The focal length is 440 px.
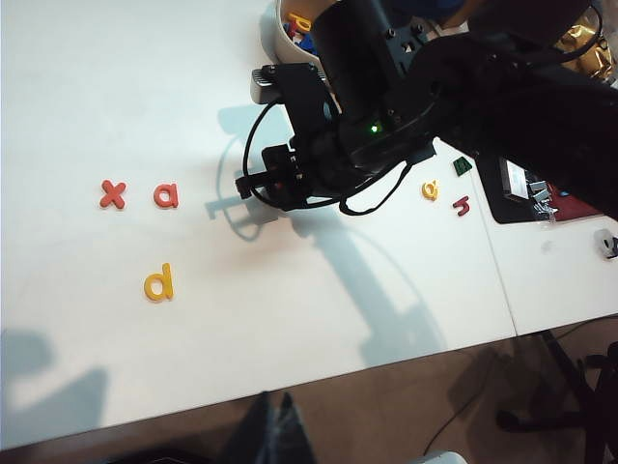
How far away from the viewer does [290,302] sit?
45.0 centimetres

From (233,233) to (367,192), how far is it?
0.615 feet

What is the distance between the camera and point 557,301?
0.661m

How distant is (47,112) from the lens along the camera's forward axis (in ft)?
1.298

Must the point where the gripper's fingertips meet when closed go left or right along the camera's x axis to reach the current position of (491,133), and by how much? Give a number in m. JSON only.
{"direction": "right", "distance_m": 0.103}

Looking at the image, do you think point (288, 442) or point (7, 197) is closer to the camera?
point (288, 442)

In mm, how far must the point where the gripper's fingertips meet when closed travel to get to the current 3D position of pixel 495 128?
198

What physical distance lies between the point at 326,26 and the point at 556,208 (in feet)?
1.937

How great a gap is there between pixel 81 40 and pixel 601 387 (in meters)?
1.683

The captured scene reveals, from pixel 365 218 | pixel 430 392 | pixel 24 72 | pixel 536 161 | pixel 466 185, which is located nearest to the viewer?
pixel 536 161

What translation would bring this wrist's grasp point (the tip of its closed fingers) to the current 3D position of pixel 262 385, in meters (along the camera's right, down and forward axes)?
(-0.042, 0.104, 0.315)

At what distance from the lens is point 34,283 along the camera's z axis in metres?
0.350

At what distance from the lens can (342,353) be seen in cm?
46.1

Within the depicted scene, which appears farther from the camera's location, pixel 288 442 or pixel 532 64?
pixel 532 64

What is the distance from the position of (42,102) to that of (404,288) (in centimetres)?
41.8

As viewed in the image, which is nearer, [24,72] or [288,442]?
[288,442]

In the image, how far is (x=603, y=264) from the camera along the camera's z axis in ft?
2.472

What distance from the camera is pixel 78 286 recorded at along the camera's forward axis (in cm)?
36.4

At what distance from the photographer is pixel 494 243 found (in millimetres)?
634

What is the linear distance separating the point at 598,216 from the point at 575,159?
69.6cm

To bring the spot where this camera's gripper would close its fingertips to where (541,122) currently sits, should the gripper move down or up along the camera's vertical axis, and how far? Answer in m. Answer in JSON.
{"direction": "up", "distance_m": 0.093}

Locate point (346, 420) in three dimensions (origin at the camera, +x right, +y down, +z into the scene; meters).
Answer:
(0.084, 0.541, 1.273)

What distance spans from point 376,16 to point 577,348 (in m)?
1.971

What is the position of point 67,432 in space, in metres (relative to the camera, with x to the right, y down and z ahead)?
(-0.188, 0.150, 0.330)

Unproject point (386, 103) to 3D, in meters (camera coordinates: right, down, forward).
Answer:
(0.044, -0.081, 0.275)

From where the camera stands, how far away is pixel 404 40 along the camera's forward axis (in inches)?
11.27

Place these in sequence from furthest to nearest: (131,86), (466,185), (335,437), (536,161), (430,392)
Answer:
(430,392), (335,437), (466,185), (131,86), (536,161)
